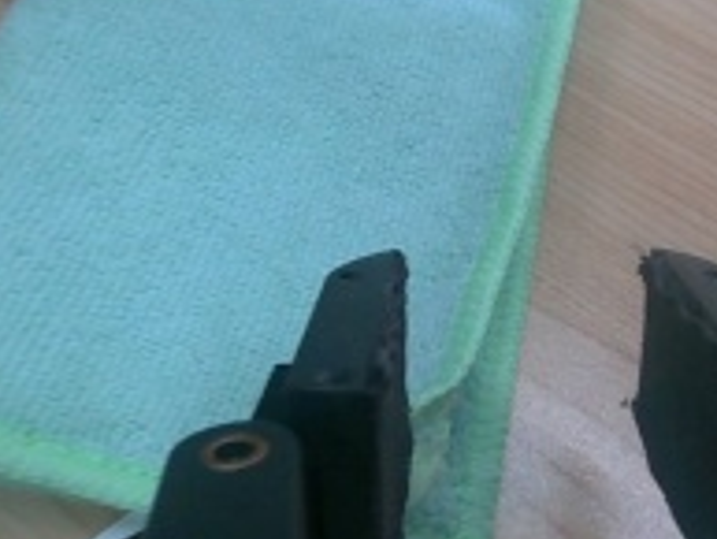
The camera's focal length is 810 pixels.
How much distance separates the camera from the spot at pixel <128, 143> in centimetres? 18.1 centimeters
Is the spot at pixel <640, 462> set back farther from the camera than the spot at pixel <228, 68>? No
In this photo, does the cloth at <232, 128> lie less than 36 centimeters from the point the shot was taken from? Yes
